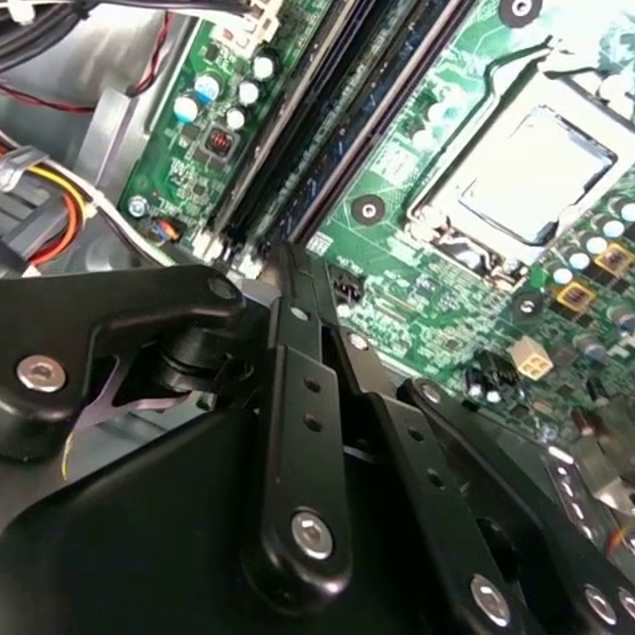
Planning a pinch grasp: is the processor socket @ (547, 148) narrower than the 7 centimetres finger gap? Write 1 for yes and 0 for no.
1

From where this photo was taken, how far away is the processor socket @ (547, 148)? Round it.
The estimated depth of the processor socket @ (547, 148) from the camera is 17 centimetres.

